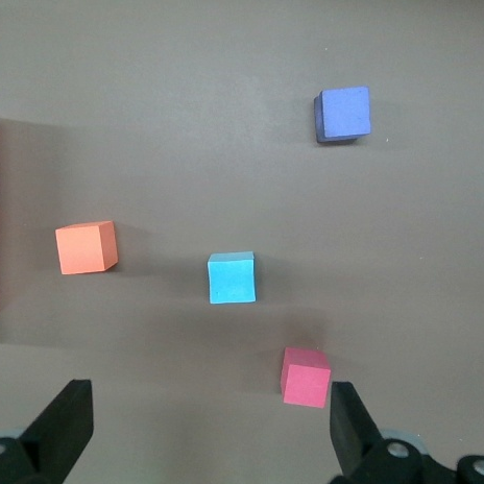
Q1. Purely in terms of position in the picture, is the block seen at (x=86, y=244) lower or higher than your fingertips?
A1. higher

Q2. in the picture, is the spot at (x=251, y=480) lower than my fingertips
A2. yes

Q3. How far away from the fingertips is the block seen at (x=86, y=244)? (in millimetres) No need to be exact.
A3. approximately 426mm

